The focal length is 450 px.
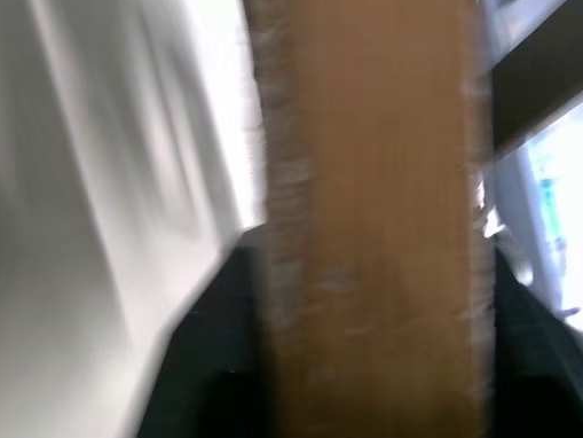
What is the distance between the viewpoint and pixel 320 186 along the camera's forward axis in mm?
57

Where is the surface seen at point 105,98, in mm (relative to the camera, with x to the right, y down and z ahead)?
(-62, -41, 152)

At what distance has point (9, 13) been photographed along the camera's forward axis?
112mm

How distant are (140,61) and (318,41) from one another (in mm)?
155

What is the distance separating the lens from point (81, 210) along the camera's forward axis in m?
0.13

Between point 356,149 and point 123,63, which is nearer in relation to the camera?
point 356,149

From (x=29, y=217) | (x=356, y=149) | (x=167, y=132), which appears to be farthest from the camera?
(x=167, y=132)

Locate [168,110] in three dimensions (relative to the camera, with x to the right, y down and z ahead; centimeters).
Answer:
(-5.8, -5.1, 21.5)

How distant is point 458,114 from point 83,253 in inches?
4.09

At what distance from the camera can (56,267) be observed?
4.36 inches

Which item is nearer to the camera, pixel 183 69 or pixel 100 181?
pixel 100 181

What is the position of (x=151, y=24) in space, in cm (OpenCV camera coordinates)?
(-6.7, -9.3, 21.5)

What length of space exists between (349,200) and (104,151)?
112 mm

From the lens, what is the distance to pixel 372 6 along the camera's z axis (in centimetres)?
5.7

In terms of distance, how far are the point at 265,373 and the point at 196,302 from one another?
0.63 inches

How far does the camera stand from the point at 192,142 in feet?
0.80

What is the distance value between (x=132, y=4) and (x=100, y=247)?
12.0 centimetres

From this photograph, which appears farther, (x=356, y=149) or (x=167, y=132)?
(x=167, y=132)

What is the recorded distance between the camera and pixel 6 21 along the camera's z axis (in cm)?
11.0

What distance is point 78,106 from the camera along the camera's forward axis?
0.440 ft

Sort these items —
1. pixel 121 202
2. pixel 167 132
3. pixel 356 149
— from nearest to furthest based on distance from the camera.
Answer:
pixel 356 149
pixel 121 202
pixel 167 132

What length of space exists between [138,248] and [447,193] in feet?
0.39

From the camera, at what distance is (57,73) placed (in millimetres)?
127
